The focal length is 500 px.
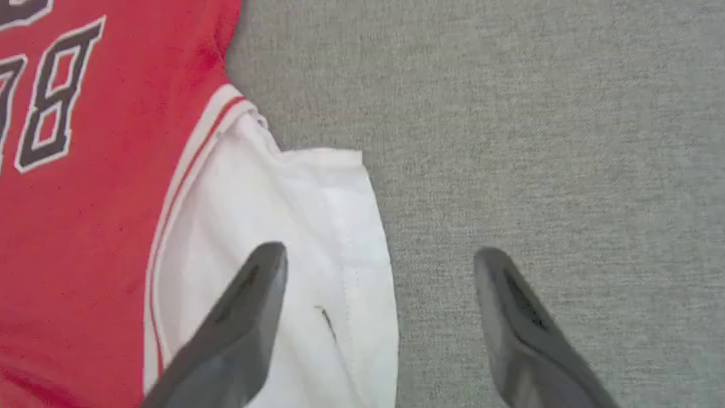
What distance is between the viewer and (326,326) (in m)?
0.164

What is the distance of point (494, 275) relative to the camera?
9.9 cm

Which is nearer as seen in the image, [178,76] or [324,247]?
[324,247]

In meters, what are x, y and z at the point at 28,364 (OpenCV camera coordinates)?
(-0.125, 0.060, 0.182)

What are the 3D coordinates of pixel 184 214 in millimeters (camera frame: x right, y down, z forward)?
(-64, 4, 179)

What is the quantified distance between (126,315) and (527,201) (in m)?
0.150

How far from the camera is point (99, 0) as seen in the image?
0.744 ft

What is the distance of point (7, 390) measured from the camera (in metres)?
0.180

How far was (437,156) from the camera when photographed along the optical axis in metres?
0.179

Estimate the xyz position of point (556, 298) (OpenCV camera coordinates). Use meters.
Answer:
(0.063, 0.031, 0.161)

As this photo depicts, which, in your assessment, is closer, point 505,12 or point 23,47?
point 505,12

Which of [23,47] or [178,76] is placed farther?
[23,47]

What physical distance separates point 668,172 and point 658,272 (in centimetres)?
3.4

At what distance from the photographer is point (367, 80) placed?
0.192 metres

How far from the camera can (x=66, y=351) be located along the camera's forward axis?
0.182 metres

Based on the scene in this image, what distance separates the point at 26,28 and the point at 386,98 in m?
0.178

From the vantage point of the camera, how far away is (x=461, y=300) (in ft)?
0.542

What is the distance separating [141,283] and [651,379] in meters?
0.177

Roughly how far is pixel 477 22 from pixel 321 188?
0.089 m

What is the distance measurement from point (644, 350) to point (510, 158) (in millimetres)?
75

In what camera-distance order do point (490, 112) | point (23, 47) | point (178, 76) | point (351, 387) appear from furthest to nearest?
1. point (23, 47)
2. point (178, 76)
3. point (490, 112)
4. point (351, 387)

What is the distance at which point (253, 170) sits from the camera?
0.178 meters

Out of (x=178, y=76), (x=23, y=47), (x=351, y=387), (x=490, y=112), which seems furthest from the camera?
(x=23, y=47)
